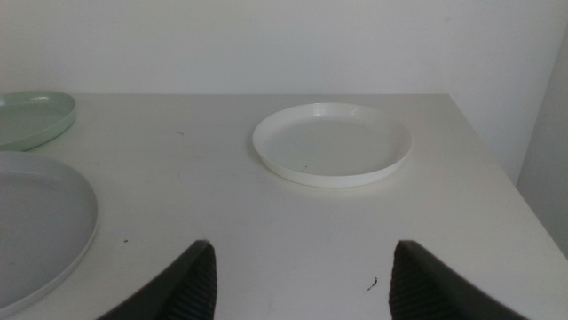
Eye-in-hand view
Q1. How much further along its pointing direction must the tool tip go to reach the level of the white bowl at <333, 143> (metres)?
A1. Still 0.364 m.

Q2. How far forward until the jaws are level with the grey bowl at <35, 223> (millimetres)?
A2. 226 mm in the pointing direction.

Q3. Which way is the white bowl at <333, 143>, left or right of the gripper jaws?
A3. Right, that's it.

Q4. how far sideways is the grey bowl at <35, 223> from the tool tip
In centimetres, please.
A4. It comes to 23.6 cm left.

